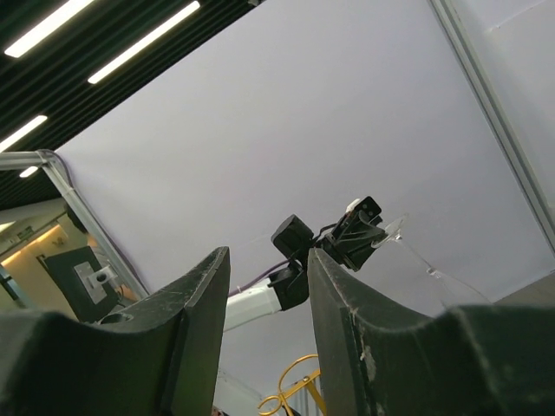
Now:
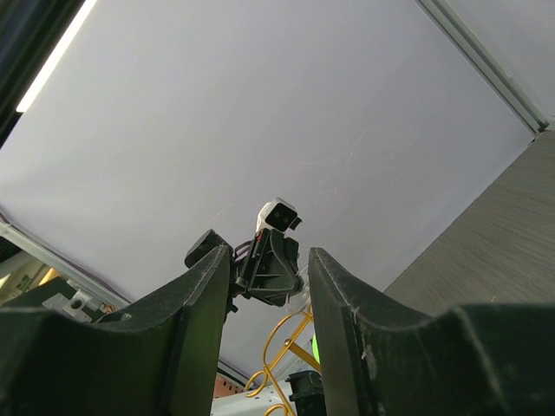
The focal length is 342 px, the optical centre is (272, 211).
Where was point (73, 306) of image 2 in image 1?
[98, 278]
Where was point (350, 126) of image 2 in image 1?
[395, 202]
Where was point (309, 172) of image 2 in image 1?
hidden
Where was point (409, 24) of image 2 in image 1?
[473, 133]
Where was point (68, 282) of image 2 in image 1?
[96, 255]
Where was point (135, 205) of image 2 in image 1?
[185, 208]
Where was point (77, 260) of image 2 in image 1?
[115, 238]
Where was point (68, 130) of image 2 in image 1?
[153, 126]
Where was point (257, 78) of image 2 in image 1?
[328, 135]
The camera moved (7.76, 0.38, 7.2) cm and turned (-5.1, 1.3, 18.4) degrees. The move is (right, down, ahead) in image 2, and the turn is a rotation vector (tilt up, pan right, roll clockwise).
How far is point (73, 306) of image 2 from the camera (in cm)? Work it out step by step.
Same point in image 1: (98, 278)
Lens distortion: small
Corrected for the turn = (98, 278) rotated by (5.1, -1.3, -18.4) degrees = (117, 300)
Disparity in x = 117 - 73 = 44 px
Pixels from centre = 117 - 272 = -155 px
Depth = (focal length × move right - pixels from centre × move ahead) / disparity = (342 × 7.76 - (-155) × 7.2) / 44 = (2653.92 - (-1116)) / 44 = 3769.92 / 44 = 85.7 cm
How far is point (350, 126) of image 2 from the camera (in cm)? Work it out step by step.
Same point in image 1: (395, 202)
Lens distortion: small
Corrected for the turn = (395, 202) rotated by (5.1, -1.3, -18.4) degrees = (374, 135)
Disparity in x = 374 - 350 = 24 px
Pixels from centre = 374 - 272 = 102 px
Depth = (focal length × move right - pixels from centre × move ahead) / disparity = (342 × 7.76 - 102 × 7.2) / 24 = (2653.92 - 734.4) / 24 = 1919.52 / 24 = 80.0 cm
